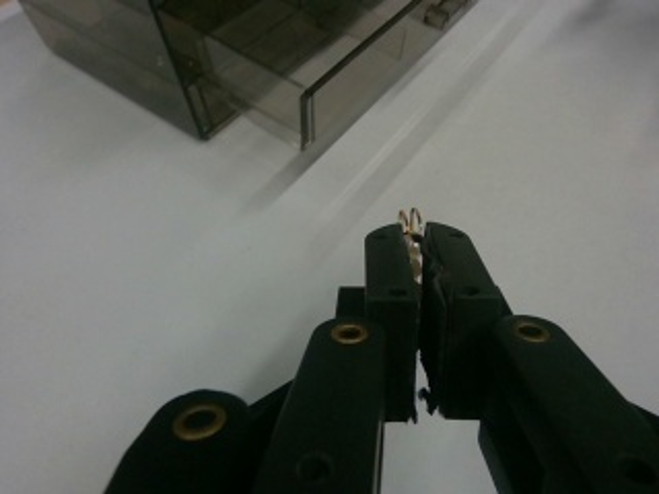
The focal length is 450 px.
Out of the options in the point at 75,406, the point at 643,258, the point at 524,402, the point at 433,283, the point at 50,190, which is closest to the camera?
the point at 524,402

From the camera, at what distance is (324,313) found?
0.633 feet

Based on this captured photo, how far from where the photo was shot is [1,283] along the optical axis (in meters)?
0.21

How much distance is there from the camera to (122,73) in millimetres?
246

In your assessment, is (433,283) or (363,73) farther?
(363,73)

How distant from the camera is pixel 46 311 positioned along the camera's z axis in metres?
0.20

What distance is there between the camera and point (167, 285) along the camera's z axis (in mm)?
204

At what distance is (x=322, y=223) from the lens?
218 millimetres

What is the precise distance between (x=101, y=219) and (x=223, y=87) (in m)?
0.09

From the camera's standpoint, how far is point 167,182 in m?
0.23

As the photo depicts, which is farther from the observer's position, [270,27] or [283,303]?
[270,27]

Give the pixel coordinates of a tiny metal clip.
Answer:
[410,219]

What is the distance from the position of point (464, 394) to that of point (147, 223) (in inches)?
7.24

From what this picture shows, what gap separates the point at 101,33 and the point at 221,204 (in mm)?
102

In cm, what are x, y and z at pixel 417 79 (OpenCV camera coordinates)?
(5.4, -10.3, 27.1)

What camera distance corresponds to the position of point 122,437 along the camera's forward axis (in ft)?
0.56

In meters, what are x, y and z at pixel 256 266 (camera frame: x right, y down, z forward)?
(-0.033, 0.009, 0.207)

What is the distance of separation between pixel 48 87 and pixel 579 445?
1.044 feet
